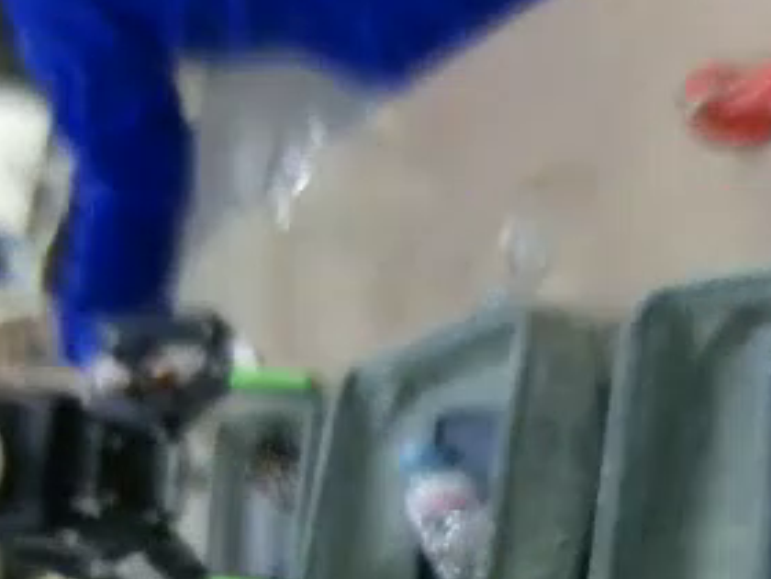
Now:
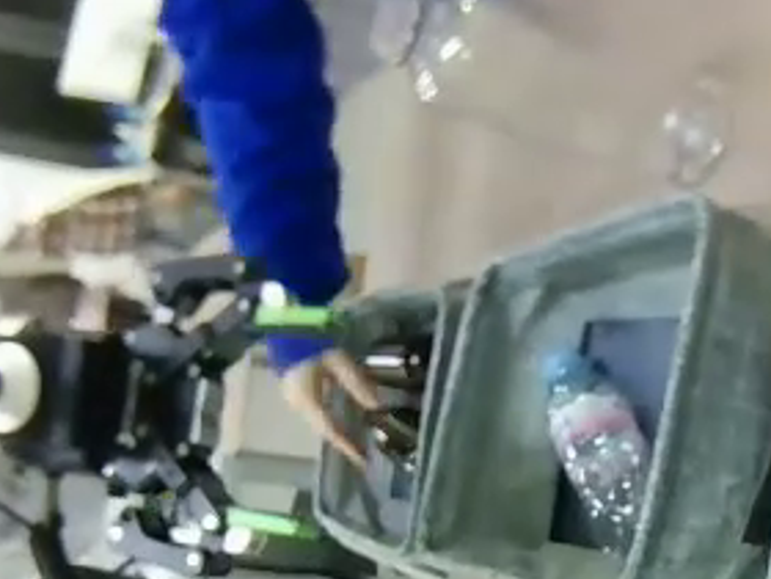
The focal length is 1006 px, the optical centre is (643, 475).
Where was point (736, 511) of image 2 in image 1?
[565, 564]
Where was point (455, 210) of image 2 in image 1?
[324, 323]
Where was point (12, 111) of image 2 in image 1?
out of view
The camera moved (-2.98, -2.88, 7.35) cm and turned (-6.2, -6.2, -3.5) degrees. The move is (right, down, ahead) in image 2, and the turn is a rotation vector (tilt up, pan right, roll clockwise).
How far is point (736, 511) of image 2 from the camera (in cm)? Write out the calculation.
In image 1: (565, 564)
Lens distortion: small
Without the rotation = (565, 564) rotated by (6.2, 6.2, 3.5) degrees = (672, 453)
Shift in x = 672 − 736 = -64 px
Pixels from centre = 672 − 643 = 29 px
Depth = (focal length × move right − pixels from centre × move ahead) ÷ shift = (1006 × (-2.98) − 29 × 7.35) ÷ (-64) = (-2997.88 − 213.15) ÷ (-64) = -3211.03 ÷ (-64) = 50.2 cm
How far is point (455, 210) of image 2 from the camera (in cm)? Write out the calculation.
In image 1: (324, 323)
Lens distortion: too large to triangulate
Depth ≈ 95.9 cm
